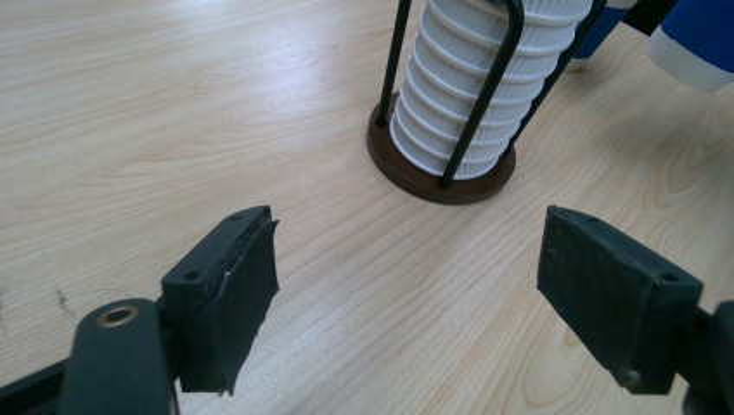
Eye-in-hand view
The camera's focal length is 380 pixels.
Query: quick q: pixel <90, 256> under 42 centimeters from the cam? Answer yes or no.
Result: yes
Query: How far from the camera would you say pixel <180, 225> is?
Result: approx. 19.8 centimeters
Query: what is distance of pixel <326, 51> to the camera
Result: approx. 32.2 centimeters
Query: How far does the camera sit from pixel <625, 144>?
Result: approx. 31.9 centimeters
Query: does the camera sit more than 50 centimeters from pixel <708, 280>
Answer yes or no.
Result: no
Query: Find the depth of pixel <175, 310>.
Result: approx. 6.5 centimeters
Query: Is pixel <440, 192> at less than 50 centimeters from the camera? Answer yes or no.
Result: yes
